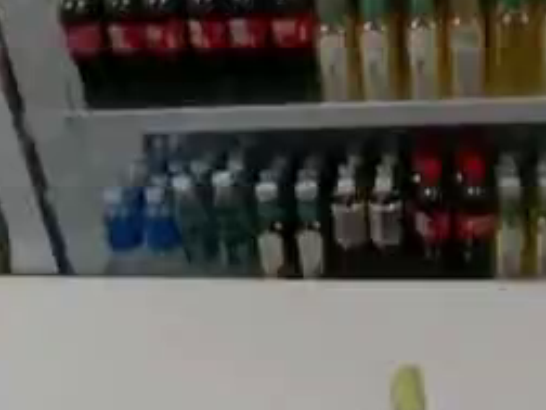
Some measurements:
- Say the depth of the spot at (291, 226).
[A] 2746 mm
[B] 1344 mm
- B
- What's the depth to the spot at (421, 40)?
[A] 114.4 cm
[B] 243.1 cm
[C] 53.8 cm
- A
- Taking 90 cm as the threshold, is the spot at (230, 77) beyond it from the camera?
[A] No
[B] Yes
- B
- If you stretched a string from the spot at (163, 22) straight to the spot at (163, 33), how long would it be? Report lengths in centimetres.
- 1.7 cm
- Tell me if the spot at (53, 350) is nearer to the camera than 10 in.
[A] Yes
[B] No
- B
